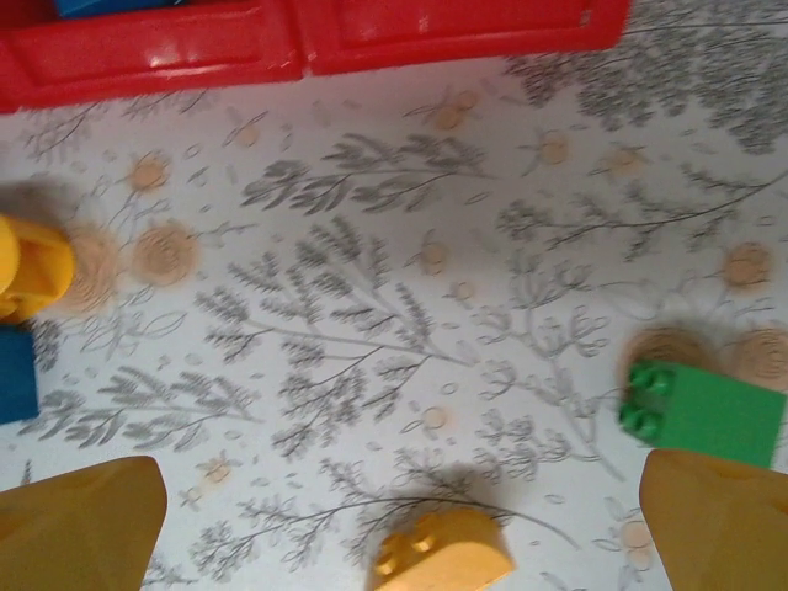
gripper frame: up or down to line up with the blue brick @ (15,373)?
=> down
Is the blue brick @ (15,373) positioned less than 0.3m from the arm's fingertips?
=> yes
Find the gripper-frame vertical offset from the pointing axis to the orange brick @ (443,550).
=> down: 0.081m
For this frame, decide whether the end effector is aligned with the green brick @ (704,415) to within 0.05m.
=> no
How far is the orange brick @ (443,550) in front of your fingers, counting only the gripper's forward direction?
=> 0.044m
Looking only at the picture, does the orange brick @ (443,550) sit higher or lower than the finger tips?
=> lower
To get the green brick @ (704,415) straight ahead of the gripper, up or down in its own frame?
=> down
